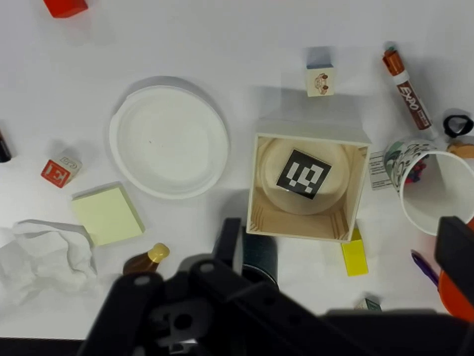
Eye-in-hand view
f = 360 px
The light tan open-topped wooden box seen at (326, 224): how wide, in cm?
14.3 cm
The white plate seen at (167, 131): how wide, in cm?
14.8 cm
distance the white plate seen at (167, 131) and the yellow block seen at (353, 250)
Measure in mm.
298 mm
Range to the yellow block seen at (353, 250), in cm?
51.0 cm
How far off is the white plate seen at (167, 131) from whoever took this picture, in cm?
46.8 cm
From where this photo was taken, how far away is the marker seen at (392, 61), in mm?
408 mm
